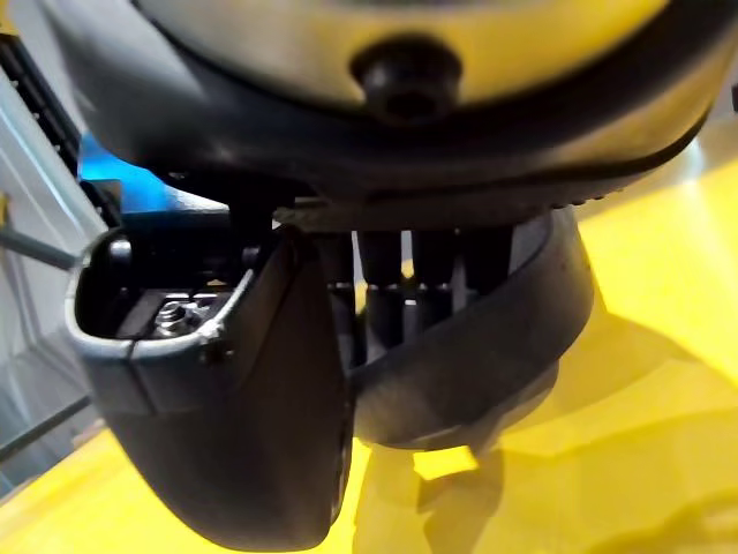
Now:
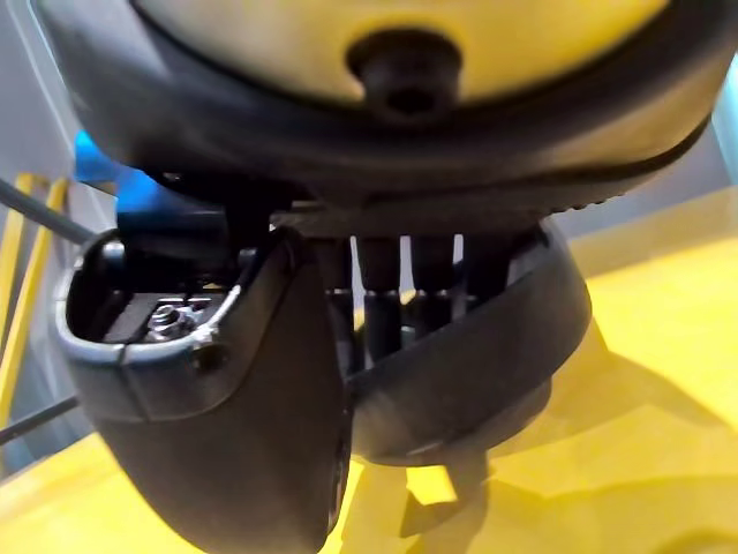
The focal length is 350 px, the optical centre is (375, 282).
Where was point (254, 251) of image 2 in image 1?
on the gripper
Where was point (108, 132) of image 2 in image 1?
on the gripper
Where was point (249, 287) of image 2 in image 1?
on the gripper
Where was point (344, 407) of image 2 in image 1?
on the gripper
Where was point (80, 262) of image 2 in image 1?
on the gripper
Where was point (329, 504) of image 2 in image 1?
on the gripper
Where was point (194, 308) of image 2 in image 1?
on the gripper
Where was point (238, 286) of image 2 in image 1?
on the gripper
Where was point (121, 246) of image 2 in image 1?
on the gripper
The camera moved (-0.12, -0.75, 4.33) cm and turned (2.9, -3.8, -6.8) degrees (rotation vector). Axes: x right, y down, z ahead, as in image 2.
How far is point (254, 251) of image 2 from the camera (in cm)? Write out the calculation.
Same point in image 1: it moves with the camera, so can't triangulate
Depth by eye ≈ 5.9 cm
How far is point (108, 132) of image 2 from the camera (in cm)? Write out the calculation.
Same point in image 1: it moves with the camera, so can't triangulate
Depth by eye ≈ 5.2 cm
